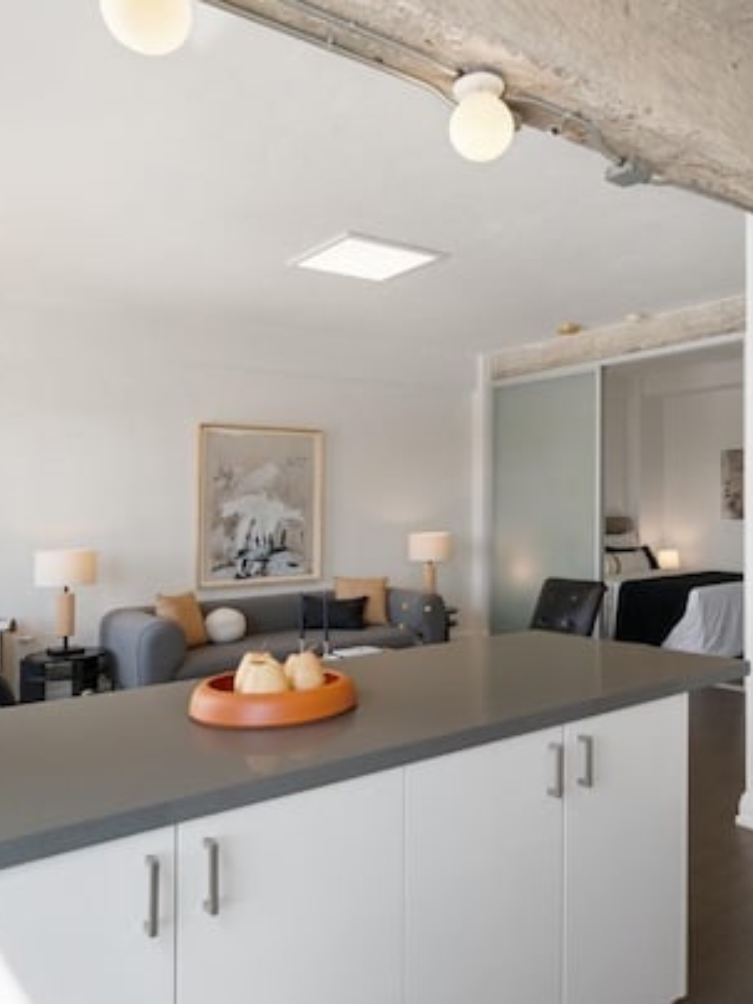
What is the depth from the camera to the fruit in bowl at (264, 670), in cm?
165.9
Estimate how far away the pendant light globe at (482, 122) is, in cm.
184.5
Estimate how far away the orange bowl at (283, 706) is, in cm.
161.3
